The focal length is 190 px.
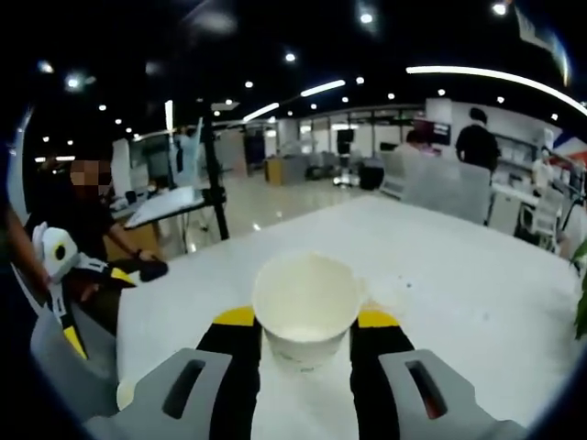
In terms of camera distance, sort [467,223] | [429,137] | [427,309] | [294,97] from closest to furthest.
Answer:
[427,309]
[467,223]
[429,137]
[294,97]

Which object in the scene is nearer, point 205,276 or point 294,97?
point 205,276

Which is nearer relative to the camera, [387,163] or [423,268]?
[423,268]

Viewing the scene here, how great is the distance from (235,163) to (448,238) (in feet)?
21.010

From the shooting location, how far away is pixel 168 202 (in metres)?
0.564

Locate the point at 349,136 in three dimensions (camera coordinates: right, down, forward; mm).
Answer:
(1114, -2048, 4172)

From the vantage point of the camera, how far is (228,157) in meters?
5.840

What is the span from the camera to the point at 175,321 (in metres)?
0.282

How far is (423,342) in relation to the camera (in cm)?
22.5

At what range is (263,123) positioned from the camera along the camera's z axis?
542.7 cm

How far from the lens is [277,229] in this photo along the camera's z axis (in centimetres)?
67.7

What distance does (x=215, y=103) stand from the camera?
13.931 ft

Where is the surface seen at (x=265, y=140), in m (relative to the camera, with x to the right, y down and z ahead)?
(-1.168, -2.582, 5.647)

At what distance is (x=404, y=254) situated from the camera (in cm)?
48.0

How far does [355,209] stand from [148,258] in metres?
1.062

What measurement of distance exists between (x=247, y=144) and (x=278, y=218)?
388.7 centimetres

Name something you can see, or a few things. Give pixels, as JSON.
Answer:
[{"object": "upright paper cup", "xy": [306, 316]}]

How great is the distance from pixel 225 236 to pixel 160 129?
623.0 centimetres
